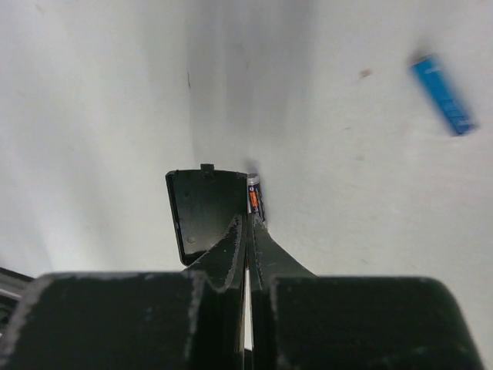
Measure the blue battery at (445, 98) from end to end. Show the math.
Physical span ≈ 4.4 cm
Edge pixels: (420, 58), (466, 132)
Span in the image = √((466 - 420)² + (132 - 58)²) = 87 px
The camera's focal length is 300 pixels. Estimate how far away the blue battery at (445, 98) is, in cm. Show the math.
Depth = focal length × physical span / span in the image = 300 × 4.4 / 87 = 15.2 cm
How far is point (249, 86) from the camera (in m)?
0.176
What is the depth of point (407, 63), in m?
0.147
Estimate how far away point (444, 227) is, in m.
0.177
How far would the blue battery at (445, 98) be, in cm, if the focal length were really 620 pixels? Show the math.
Depth = focal length × physical span / span in the image = 620 × 4.4 / 87 = 31.4 cm
